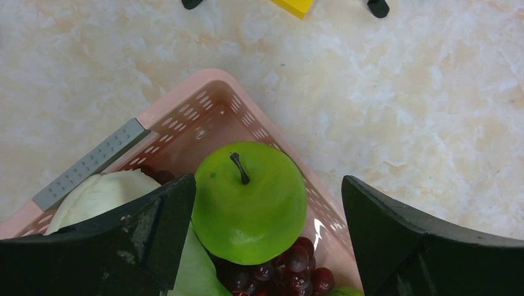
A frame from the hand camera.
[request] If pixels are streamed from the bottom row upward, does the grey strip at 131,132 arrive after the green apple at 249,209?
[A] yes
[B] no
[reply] A
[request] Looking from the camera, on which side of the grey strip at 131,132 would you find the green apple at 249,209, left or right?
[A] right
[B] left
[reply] A
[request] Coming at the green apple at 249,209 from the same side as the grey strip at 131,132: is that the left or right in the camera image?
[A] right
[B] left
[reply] B
